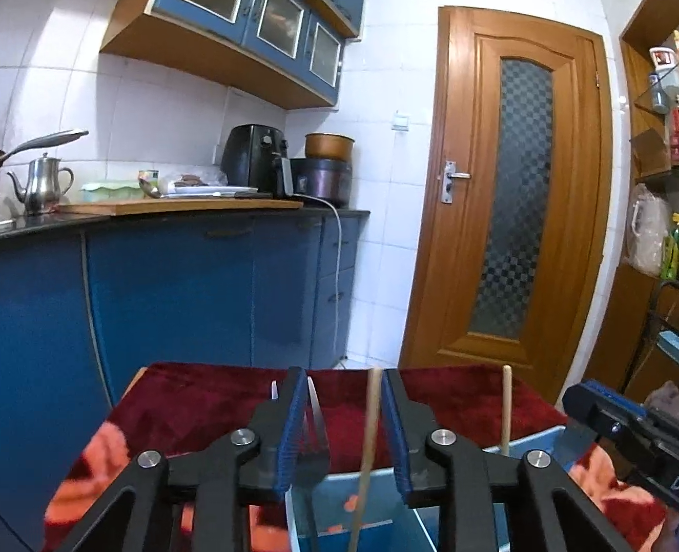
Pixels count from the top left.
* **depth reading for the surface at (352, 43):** 53.2in
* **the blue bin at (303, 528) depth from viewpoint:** 4.7in
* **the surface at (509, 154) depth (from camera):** 44.7in
